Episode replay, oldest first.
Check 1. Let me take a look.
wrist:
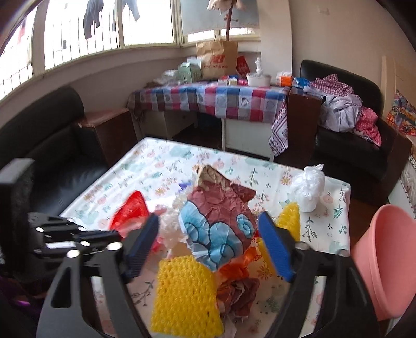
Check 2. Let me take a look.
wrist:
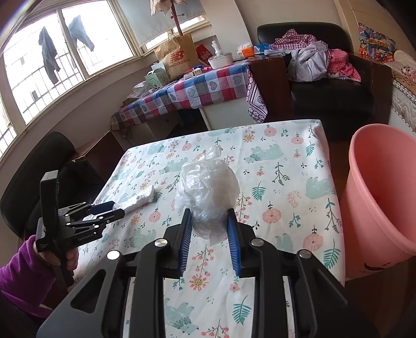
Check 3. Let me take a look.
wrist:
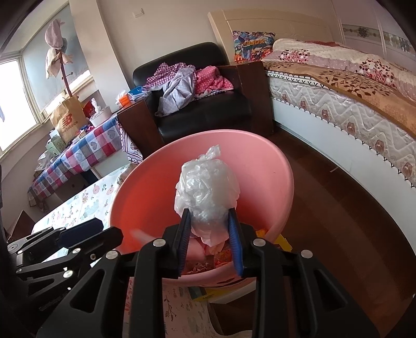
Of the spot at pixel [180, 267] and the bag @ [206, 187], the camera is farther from the bag @ [206, 187].
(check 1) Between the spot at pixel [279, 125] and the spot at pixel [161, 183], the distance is 73.7cm.
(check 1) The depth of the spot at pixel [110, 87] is 104.0cm.
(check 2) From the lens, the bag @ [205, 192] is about 10.7cm away.
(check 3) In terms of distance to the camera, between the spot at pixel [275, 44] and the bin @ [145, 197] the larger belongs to the spot at pixel [275, 44].
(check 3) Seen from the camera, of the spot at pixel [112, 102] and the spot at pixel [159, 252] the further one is the spot at pixel [112, 102].
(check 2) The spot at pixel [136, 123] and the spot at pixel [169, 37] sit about 107.5cm from each other.
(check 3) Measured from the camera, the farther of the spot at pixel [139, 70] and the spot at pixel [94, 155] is the spot at pixel [139, 70].
